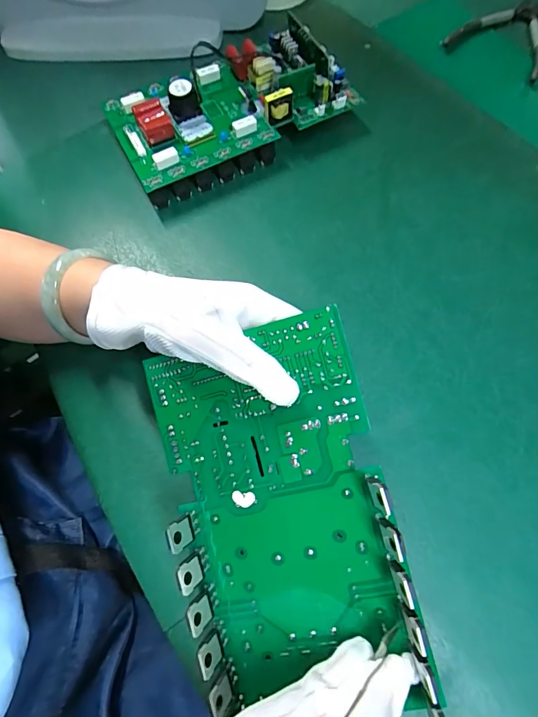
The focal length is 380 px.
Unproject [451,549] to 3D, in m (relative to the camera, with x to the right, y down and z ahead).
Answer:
(0.127, 0.134, 0.263)

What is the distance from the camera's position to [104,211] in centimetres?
36.8

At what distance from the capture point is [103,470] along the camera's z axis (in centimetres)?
28.9

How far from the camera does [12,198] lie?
379 millimetres

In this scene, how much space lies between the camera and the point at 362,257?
1.150 ft

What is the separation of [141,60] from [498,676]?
2.141 ft

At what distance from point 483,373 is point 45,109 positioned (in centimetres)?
52.3

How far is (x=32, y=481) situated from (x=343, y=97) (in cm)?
47.5

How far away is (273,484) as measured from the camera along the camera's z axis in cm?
22.6

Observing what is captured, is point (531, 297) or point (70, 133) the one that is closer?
point (531, 297)

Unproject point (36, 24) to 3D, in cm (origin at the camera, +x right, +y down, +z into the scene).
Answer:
(-26.2, -37.5, 43.3)

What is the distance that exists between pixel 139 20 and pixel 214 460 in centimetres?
51.1

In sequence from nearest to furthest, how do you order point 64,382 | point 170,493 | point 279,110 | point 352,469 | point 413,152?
point 352,469 < point 170,493 < point 64,382 < point 279,110 < point 413,152

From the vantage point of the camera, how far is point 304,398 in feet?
0.73

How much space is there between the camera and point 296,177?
1.283ft

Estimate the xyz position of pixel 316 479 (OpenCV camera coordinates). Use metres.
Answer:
(0.028, 0.071, 0.222)

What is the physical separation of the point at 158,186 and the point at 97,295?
160 mm

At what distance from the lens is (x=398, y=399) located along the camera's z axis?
0.31 meters

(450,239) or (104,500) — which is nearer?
(104,500)

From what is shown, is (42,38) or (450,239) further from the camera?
(42,38)

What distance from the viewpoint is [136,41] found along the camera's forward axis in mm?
442

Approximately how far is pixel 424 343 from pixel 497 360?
0.06m

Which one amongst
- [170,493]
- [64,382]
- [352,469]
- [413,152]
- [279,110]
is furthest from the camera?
[413,152]
